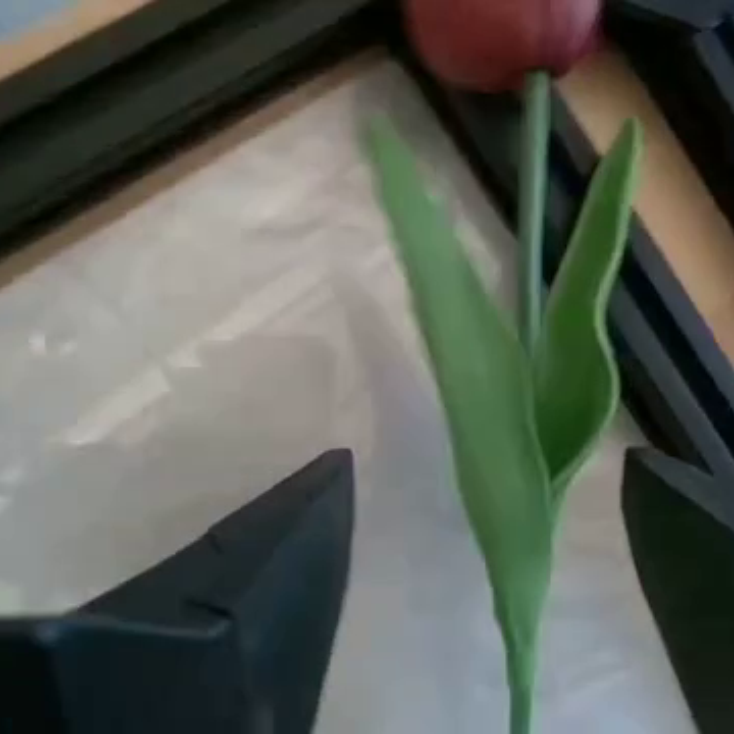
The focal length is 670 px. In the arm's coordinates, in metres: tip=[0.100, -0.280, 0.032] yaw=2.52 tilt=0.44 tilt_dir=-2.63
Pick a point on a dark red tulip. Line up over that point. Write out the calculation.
Dark red tulip: pixel (529, 245)
Where the gripper would land: (474, 465)
Gap right in the picture ≈ 0.015 m
Gap up in the picture ≈ 0.044 m
Picture right, in the arm's axes = (cos(yaw), sin(yaw)) = (cos(2.52), sin(2.52)) = (-0.813, 0.582)
Picture up, in the arm's axes = (-sin(yaw), cos(yaw)) = (-0.582, -0.813)
Move = gap right · picture right + gap up · picture up = 0.015 · (-0.813, 0.582) + 0.044 · (-0.582, -0.813) = (-0.038, -0.027) m
Goal = tip + move = (0.100, -0.280) + (-0.038, -0.027) = (0.062, -0.307) m
Distance to move = √((-0.038)² + (-0.027)²) = 0.047 m
Already lined up (within 0.02 m)? 0.047 ≥ 0.02, so no
